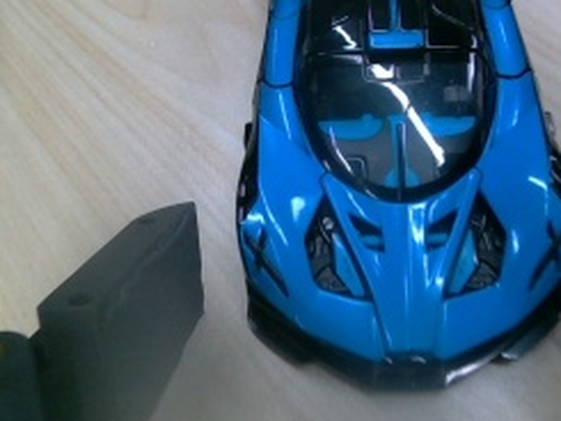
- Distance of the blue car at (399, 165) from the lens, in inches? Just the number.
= 3.9
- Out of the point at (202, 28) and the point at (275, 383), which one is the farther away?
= point at (202, 28)
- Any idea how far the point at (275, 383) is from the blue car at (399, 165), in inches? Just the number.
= 2.1
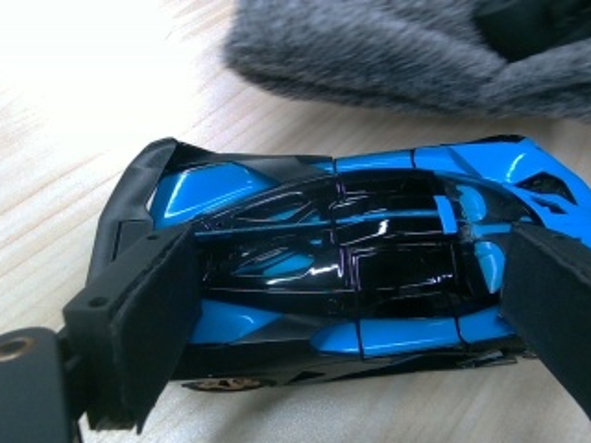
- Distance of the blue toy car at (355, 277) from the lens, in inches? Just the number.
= 3.5
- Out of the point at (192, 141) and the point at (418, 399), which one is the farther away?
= point at (192, 141)
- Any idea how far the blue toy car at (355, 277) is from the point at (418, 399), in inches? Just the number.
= 1.9
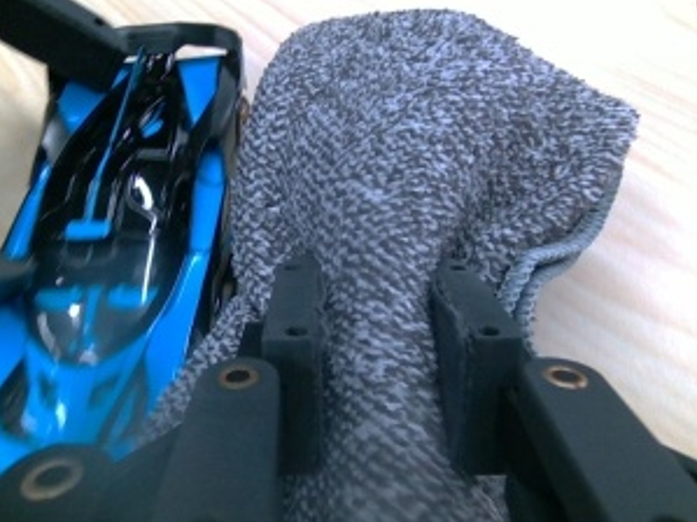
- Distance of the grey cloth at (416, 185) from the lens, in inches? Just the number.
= 3.2
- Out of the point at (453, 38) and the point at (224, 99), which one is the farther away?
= point at (224, 99)
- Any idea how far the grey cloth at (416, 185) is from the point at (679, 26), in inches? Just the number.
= 8.3
